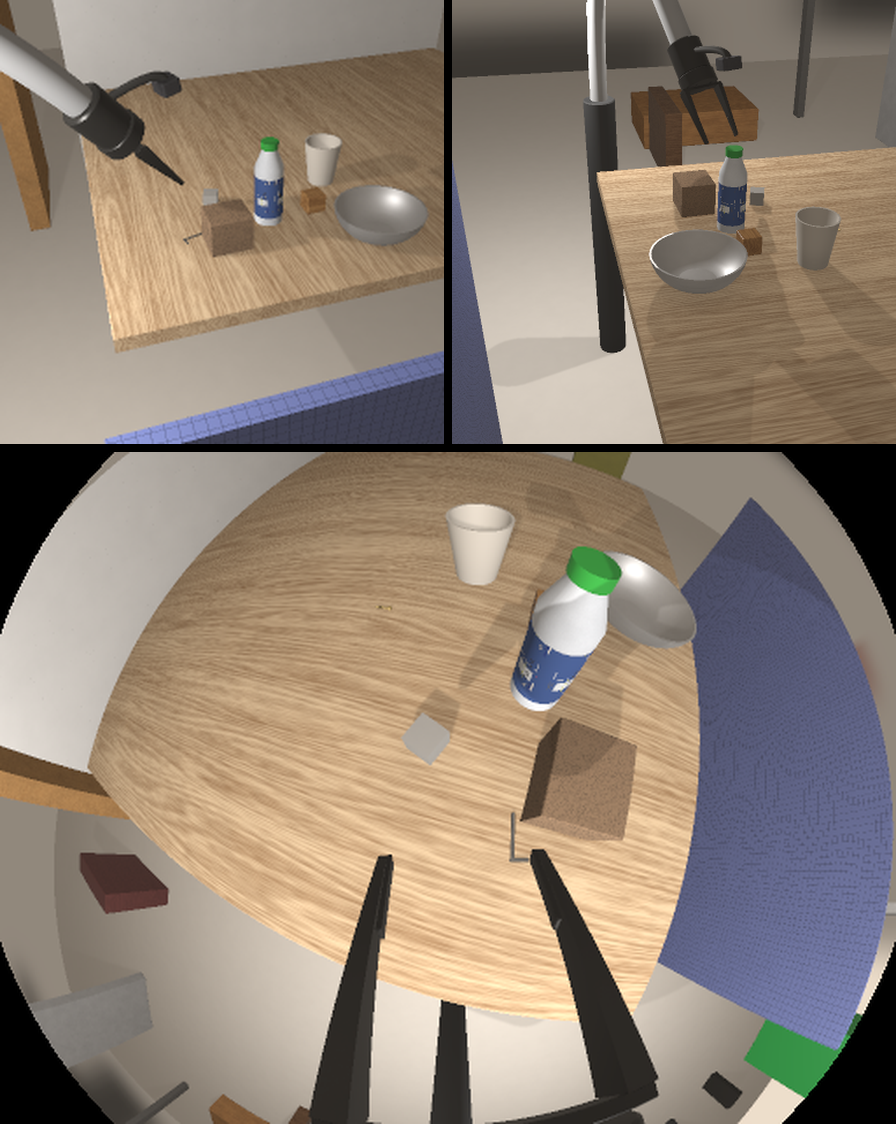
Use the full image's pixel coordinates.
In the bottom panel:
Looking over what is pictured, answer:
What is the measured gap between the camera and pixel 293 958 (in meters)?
1.005

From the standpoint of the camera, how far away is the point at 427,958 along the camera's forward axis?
22.4 centimetres

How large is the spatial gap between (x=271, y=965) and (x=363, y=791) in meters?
1.312

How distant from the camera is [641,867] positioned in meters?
0.232

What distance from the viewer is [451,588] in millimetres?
288

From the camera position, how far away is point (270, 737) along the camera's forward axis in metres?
0.261

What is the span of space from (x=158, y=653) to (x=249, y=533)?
31.5 cm

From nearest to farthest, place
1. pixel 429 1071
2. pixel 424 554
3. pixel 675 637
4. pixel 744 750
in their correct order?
pixel 675 637 < pixel 424 554 < pixel 744 750 < pixel 429 1071

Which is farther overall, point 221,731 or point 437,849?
point 221,731

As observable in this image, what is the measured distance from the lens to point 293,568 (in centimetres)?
30.8

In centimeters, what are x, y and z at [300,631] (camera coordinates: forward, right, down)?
(28.4, -17.5, -18.5)

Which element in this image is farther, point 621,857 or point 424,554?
point 424,554

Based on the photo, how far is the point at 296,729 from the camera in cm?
26.2

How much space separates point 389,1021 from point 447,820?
1.220m

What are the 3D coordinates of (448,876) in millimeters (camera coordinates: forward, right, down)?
(236, 1, 73)

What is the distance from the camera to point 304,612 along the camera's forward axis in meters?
0.289

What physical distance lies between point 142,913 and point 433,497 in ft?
7.960
